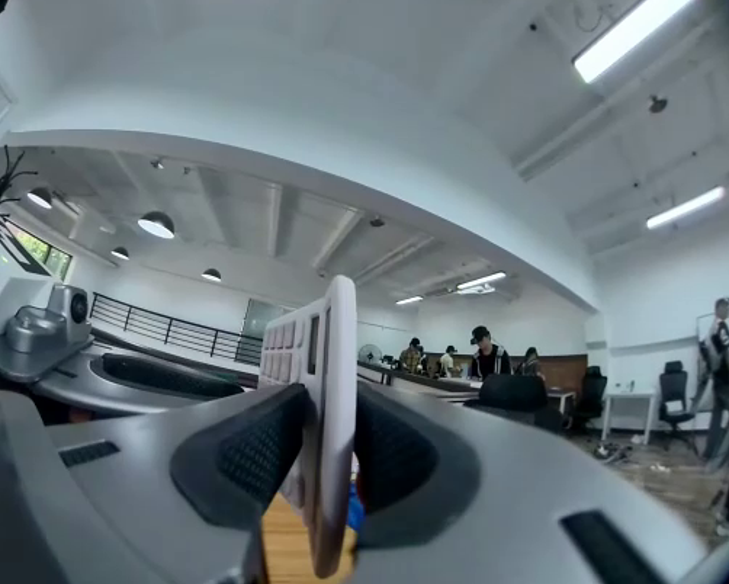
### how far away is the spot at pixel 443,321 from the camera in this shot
Around 603 cm

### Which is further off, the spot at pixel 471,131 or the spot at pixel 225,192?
The spot at pixel 225,192

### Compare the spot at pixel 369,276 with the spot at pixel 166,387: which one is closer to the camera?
The spot at pixel 166,387

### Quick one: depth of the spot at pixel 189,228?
Around 450 cm

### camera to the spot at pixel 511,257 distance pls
Around 184 cm

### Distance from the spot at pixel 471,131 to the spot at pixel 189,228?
Around 629 cm

